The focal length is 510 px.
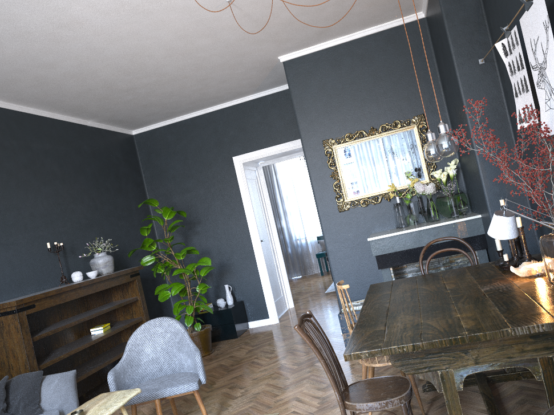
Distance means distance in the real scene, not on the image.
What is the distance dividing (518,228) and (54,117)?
474 centimetres

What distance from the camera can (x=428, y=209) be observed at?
4.77 m

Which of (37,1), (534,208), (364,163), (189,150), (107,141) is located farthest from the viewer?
(189,150)

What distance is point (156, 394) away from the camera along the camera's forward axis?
10.8ft

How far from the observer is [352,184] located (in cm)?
523

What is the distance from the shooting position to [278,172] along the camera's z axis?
1133cm

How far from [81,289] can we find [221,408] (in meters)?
1.75

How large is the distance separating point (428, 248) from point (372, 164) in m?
1.11

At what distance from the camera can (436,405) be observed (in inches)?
120

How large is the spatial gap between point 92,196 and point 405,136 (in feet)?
11.7

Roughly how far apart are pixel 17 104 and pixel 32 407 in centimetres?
300

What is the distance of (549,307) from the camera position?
6.65ft

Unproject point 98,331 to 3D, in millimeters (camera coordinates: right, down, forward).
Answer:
(-1789, 1243, 5046)

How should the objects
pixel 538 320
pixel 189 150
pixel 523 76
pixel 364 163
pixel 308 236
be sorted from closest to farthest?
pixel 538 320 < pixel 523 76 < pixel 364 163 < pixel 189 150 < pixel 308 236

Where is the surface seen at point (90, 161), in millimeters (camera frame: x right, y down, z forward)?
(-2201, -541, 5983)

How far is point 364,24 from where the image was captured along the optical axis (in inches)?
197

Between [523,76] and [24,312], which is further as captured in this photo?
[24,312]

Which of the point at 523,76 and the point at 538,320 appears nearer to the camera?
the point at 538,320

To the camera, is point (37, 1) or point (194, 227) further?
point (194, 227)

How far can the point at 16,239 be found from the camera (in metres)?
4.59

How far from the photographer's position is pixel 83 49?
13.4 feet

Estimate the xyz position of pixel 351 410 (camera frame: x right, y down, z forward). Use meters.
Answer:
(0.35, 0.95, 2.35)

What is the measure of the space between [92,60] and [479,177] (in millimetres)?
3341
